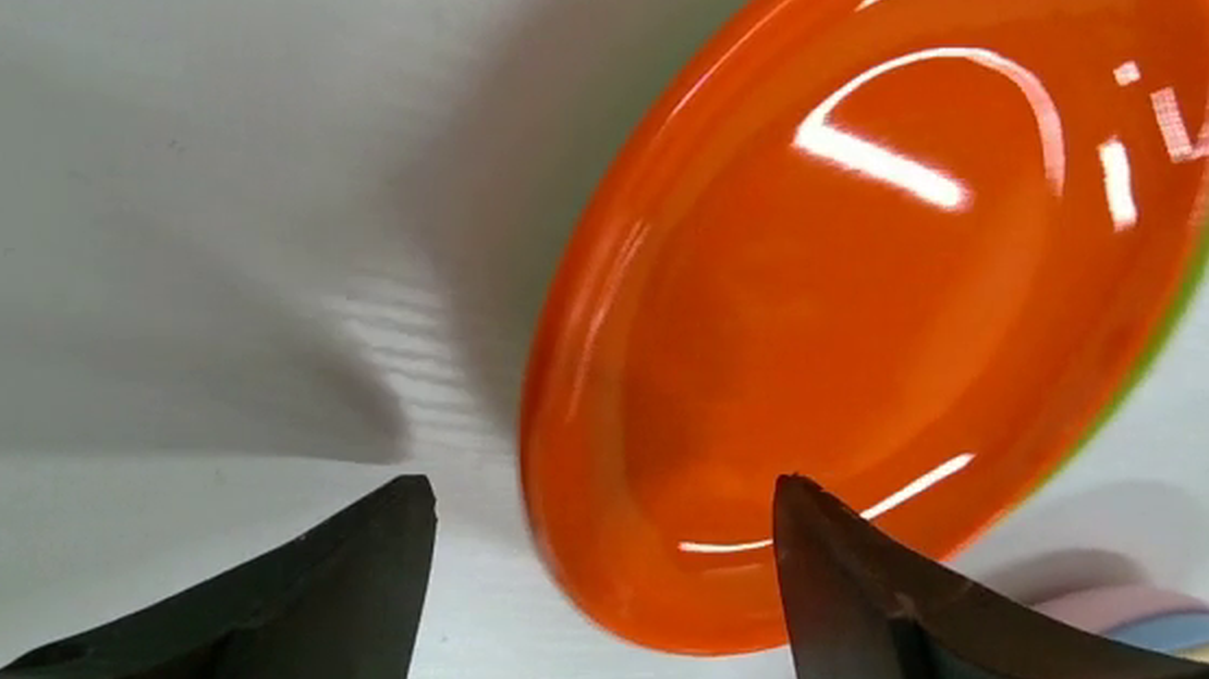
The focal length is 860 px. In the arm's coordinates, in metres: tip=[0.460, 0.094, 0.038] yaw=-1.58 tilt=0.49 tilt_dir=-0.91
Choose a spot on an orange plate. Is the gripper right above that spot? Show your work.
Orange plate: pixel (894, 236)
Where the gripper would land: (585, 471)
Offset right in the image ≈ 0.068 m
Offset up in the image ≈ 0.031 m
Image right, in the arm's axes = (cos(yaw), sin(yaw)) = (cos(-1.58), sin(-1.58)) = (-0.009, -1.000)
Image up, in the arm's axes = (-sin(yaw), cos(yaw)) = (1.000, -0.009)
Move = offset right × image right + offset up × image up = 0.068 × (-0.009, -1.000) + 0.031 × (1.000, -0.009) = (0.030, -0.068) m
Goal = tip + move = (0.460, 0.094) + (0.030, -0.068) = (0.490, 0.026) m
Distance to move = √(0.030² + (-0.068)²) = 0.074 m
Lined up (within 0.02 m)? 0.074 ≥ 0.02, so no
